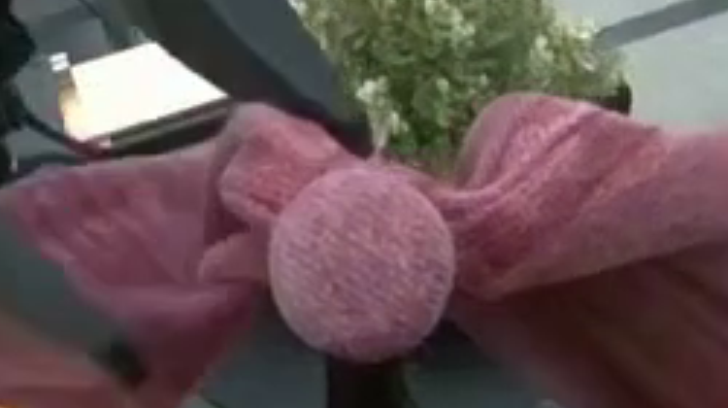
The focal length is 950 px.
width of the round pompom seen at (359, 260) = 18 millimetres
